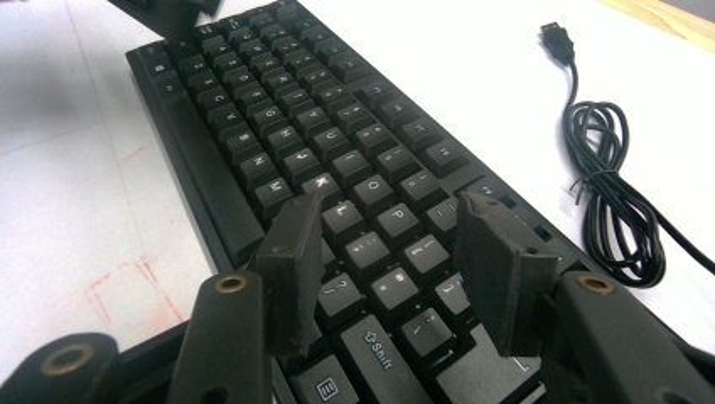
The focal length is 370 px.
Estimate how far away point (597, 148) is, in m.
0.205
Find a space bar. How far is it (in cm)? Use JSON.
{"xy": [240, 229], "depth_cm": 15.5}
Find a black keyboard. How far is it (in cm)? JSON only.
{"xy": [287, 122], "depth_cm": 19.4}
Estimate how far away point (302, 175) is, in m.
0.171
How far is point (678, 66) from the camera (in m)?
0.256
